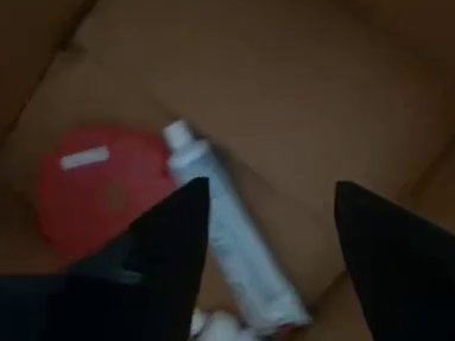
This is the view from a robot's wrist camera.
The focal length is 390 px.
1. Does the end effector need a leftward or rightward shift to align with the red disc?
Left.
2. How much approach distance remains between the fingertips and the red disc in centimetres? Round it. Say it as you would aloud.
Seventeen centimetres.
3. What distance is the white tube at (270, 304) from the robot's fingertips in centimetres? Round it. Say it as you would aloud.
Twenty-four centimetres.
